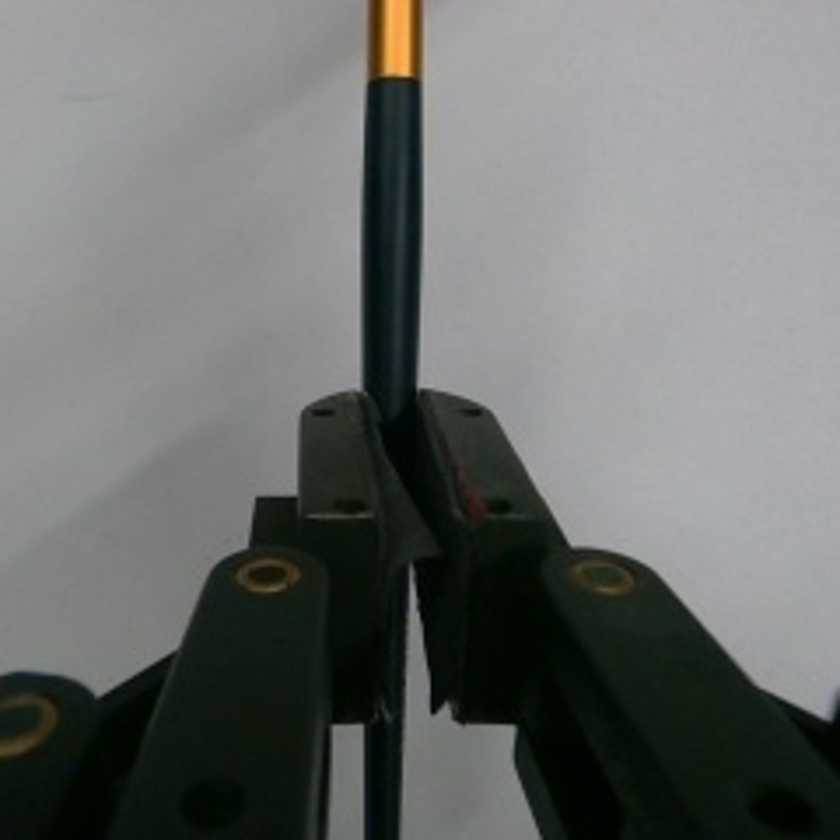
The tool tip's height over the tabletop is 1.3 in.
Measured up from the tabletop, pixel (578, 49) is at 0.0 in.
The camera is 5.7 in above the tabletop.
